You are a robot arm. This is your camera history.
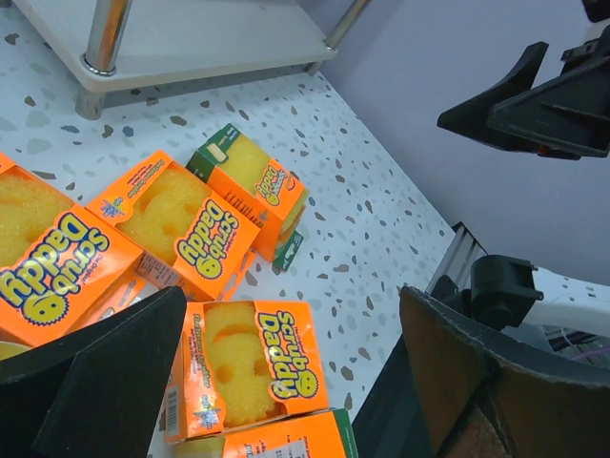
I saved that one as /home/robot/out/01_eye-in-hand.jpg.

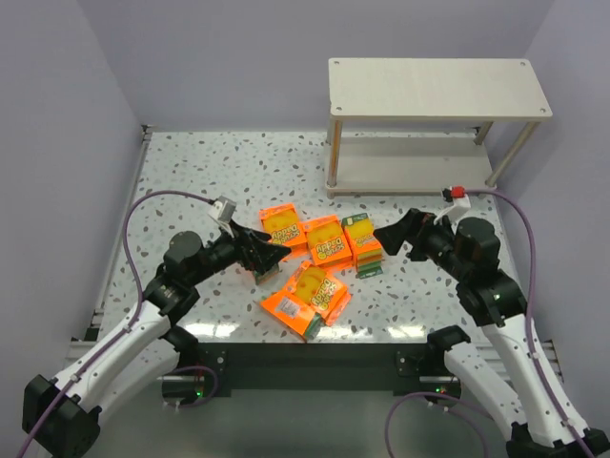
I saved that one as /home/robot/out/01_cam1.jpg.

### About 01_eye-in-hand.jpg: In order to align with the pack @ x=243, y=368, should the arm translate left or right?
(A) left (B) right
A

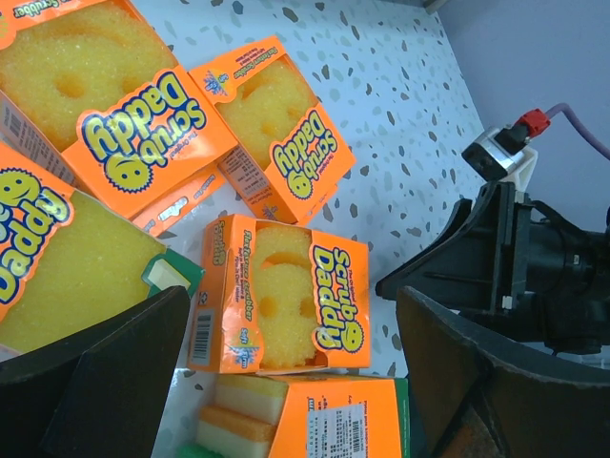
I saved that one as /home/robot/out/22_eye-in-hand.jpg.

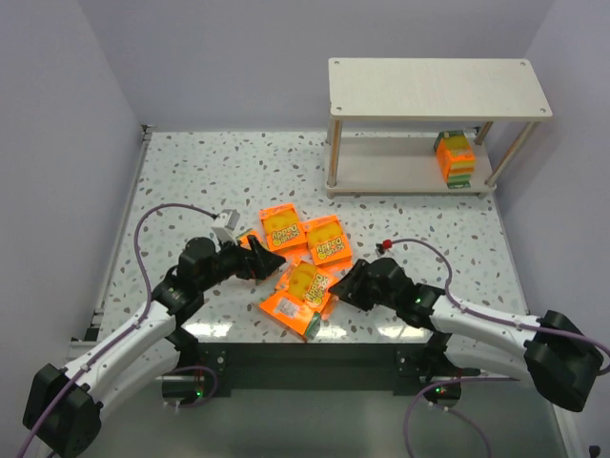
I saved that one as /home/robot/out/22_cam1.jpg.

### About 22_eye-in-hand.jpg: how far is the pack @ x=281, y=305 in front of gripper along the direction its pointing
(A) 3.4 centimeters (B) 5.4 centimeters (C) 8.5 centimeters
B

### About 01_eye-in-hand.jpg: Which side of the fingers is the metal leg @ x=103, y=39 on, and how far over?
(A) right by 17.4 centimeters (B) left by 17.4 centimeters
B

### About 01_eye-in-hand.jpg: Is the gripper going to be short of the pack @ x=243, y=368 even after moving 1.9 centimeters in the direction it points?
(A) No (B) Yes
B

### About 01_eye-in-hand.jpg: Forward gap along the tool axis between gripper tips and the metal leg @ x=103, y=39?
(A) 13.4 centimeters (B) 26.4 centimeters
B

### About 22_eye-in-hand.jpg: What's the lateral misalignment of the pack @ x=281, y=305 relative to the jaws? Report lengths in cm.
Left by 1.2 centimeters.

